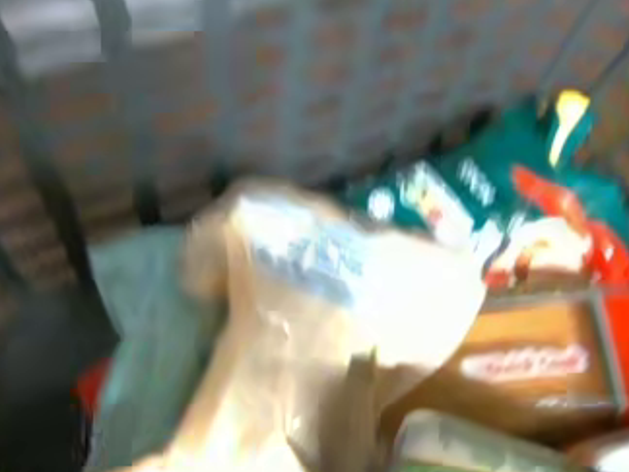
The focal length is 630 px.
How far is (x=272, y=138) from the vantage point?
11.94 inches

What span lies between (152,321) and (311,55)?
125 millimetres

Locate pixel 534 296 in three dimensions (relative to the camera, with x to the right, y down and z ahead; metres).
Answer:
(0.096, 0.026, 0.269)

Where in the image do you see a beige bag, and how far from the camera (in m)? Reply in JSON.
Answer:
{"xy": [303, 333], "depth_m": 0.229}

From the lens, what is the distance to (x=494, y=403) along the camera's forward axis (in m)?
0.250

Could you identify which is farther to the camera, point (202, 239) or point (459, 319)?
point (459, 319)

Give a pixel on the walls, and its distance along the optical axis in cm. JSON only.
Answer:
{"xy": [342, 37], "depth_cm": 26.5}

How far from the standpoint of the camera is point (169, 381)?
0.769 ft

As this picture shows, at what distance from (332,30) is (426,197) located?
93 millimetres

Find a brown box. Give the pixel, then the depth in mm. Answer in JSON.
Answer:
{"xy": [536, 360], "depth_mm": 252}

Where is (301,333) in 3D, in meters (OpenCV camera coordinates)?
(-0.004, 0.034, 0.229)

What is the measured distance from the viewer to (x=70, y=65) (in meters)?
0.217

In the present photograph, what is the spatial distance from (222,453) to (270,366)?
31 millimetres

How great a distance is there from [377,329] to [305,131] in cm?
11.4

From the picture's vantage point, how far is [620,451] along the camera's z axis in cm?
22.8

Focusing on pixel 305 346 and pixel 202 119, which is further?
pixel 202 119

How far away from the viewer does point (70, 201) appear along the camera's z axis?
27.8 centimetres

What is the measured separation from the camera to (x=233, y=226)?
23.1 cm

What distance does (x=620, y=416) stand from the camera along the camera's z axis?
23.9cm

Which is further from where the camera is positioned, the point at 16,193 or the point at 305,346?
the point at 16,193
